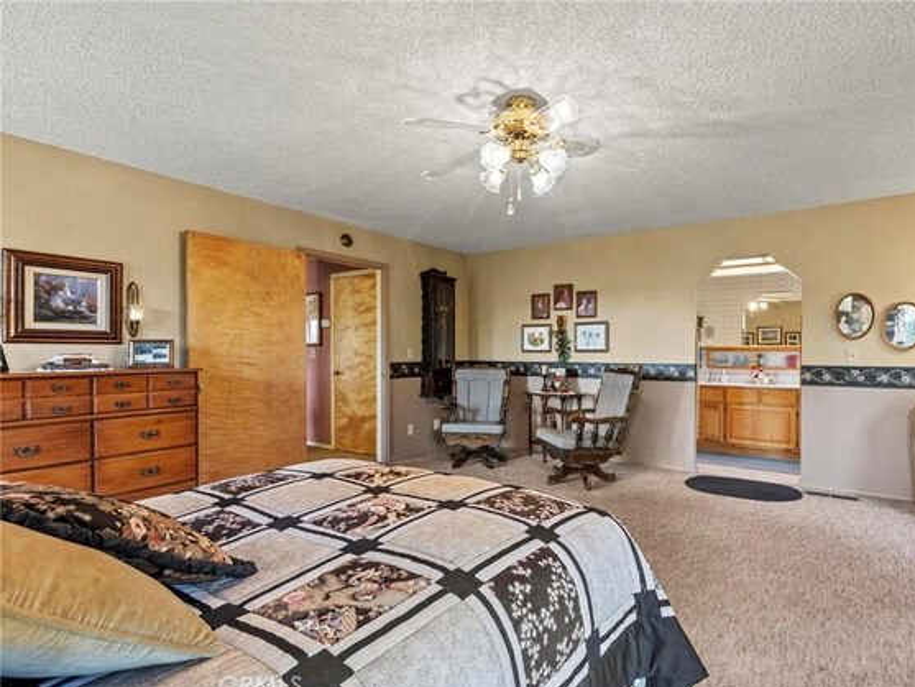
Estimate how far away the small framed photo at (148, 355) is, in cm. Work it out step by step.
Opposite edges: (128, 353), (175, 353)
True size ~ 31.0 cm
Apparent size = 175 - 128 = 47 px
Focal length ~ 510 px
Depth = focal length * true size / apparent size = 510 * 31.0 / 47 = 336.4 cm
